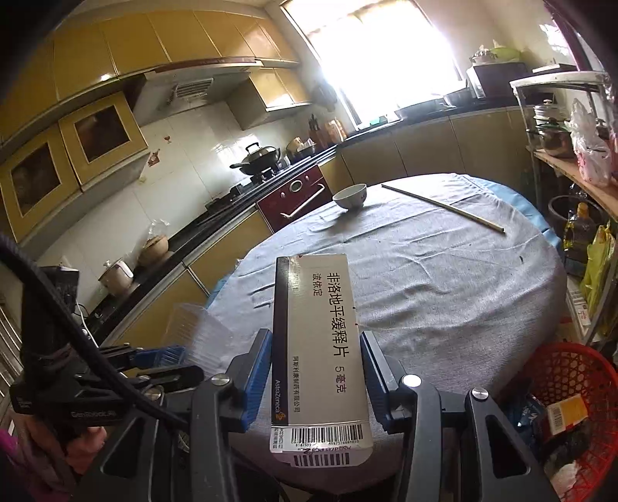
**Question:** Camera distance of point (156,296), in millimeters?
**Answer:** 663 millimeters

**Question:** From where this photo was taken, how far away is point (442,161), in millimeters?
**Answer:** 1283 millimeters

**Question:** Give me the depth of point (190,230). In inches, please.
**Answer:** 48.9 inches

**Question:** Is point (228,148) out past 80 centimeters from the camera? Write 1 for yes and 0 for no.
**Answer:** 1

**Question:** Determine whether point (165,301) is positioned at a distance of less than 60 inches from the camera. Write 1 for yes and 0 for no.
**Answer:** 1

